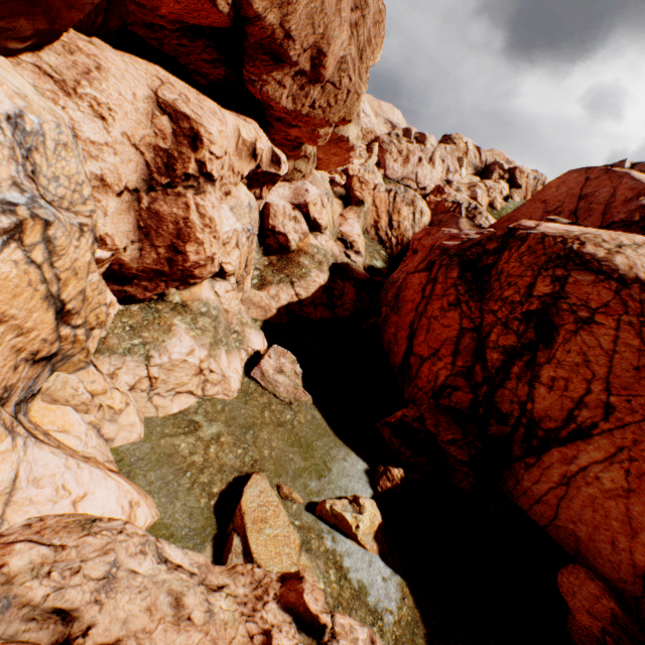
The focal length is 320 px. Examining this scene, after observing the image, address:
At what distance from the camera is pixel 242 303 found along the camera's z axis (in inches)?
818

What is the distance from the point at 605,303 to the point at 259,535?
16.0 meters

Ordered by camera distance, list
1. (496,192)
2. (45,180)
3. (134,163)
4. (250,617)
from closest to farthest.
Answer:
1. (45,180)
2. (250,617)
3. (134,163)
4. (496,192)

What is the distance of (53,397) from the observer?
9.65 metres

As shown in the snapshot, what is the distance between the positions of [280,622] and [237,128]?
1711 cm

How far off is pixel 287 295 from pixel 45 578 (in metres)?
19.4

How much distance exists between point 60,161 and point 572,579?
18517 millimetres

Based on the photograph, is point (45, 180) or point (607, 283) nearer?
point (45, 180)

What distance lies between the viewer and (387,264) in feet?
123

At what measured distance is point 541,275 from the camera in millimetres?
15039

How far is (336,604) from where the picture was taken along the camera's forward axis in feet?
31.5

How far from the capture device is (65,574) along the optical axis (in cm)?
571

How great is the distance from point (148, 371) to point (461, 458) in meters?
13.9

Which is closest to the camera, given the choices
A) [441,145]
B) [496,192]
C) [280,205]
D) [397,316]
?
[397,316]

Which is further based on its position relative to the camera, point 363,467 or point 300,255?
point 300,255

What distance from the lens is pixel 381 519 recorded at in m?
12.0

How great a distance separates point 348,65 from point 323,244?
13.2m

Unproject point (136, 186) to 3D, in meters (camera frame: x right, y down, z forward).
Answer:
(-6.13, -4.47, 10.64)

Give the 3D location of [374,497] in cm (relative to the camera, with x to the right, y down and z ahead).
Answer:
(212, 715, 1320)

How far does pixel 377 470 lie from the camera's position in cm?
1396

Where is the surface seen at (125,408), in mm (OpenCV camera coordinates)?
(-7093, 3102, 11609)

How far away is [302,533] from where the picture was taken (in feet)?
36.0

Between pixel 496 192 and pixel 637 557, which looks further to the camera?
pixel 496 192
